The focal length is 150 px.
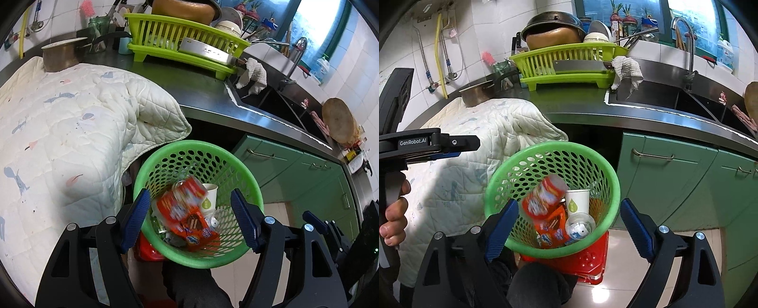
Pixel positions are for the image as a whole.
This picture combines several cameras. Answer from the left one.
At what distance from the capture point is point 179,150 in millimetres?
330

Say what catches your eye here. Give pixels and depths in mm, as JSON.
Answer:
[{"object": "green perforated plastic basket", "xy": [166, 156], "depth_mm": 313}, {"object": "blurred red printed cup", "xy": [180, 201], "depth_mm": 320}]

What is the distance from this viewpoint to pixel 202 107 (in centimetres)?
33.2

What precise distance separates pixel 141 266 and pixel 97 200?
2.437ft

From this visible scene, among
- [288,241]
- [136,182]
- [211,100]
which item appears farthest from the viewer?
[211,100]

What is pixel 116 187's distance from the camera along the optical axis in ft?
0.819

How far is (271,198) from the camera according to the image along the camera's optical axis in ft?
3.025

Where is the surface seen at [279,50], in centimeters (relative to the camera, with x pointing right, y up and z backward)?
(59.3, 67.7, -64.3)

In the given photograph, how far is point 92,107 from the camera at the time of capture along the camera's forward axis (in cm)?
22.1

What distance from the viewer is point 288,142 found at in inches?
16.79

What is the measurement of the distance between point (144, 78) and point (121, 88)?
0.086 m

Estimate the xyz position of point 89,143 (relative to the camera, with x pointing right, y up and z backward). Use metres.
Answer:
(-0.149, 0.015, -0.180)

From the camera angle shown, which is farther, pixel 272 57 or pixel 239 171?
pixel 272 57

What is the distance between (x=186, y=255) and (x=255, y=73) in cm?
53.6

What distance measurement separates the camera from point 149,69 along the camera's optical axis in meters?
0.386

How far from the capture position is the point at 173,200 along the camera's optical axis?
0.320m

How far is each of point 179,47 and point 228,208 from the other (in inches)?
19.67

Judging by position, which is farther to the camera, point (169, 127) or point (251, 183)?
point (169, 127)
